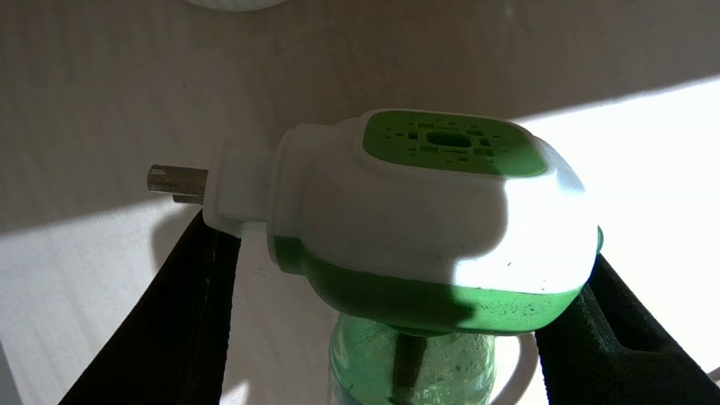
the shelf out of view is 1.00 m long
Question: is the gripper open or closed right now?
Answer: it's open

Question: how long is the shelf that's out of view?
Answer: 1.00 m

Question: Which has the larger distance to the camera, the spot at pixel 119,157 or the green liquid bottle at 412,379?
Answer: spot at pixel 119,157

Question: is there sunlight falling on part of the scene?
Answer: yes, there is

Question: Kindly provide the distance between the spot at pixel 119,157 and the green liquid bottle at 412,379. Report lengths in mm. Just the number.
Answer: 141

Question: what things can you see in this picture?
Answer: a white and green plug-in device with a clear greenish bottle under it, two black gripper fingers, a pale surface and part of a white object at the top edge.

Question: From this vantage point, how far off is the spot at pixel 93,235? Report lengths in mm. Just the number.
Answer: 176

